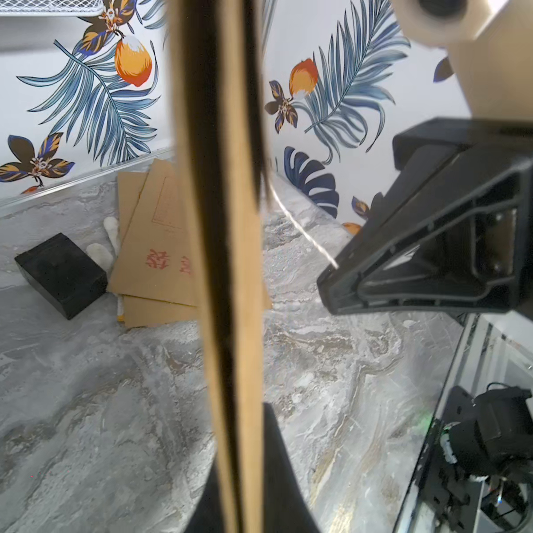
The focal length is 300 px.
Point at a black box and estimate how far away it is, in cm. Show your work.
Location: (60, 275)
Edges: (36, 246), (92, 302)
Size in pixels = √((92 − 36)² + (302 − 246)²) = 79 px
True size ≈ 10.9 cm
Distance = focal length × true size ÷ size in pixels = 300 × 10.9 ÷ 79 = 41.4 cm
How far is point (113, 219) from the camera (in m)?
0.540
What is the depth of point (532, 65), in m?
0.105
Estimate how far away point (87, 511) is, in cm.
31.0
